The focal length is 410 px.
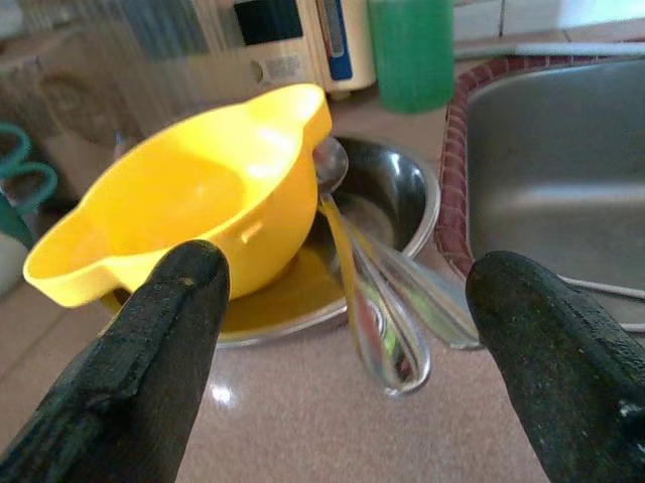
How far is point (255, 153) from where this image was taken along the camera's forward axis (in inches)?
8.31

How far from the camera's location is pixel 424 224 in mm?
162

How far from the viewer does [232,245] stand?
138mm

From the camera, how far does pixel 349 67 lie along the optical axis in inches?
12.17

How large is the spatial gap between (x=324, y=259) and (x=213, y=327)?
9.4cm

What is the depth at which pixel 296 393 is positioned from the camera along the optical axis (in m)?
0.145

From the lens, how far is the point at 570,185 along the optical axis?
0.402 meters

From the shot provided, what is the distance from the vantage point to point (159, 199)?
21.1 centimetres

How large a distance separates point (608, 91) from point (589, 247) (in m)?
0.137

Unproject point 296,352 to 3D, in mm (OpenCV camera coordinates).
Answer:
(-11, 44, 159)

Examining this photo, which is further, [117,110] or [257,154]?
[117,110]

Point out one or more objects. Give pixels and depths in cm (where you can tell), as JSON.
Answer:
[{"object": "spoons", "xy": [377, 302]}, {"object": "yellow bowl", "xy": [190, 201], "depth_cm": 21.6}]

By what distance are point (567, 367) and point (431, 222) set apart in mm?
101

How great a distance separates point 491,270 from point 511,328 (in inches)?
0.60

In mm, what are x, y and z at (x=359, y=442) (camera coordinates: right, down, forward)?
(11, 64, 128)

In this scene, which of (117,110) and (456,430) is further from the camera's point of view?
(117,110)

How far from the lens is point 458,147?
0.867ft

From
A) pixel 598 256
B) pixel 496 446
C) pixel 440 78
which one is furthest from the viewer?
pixel 598 256
